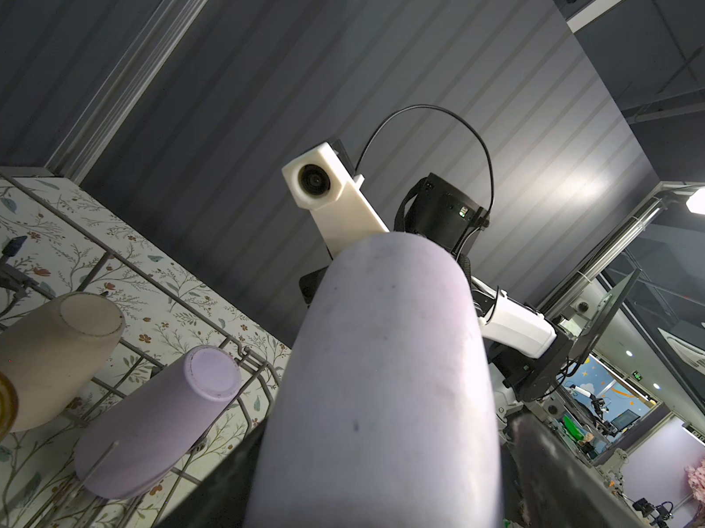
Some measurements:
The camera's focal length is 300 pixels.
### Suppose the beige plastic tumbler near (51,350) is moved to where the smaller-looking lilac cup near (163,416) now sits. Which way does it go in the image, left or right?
Right

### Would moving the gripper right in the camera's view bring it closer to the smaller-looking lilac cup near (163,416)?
No

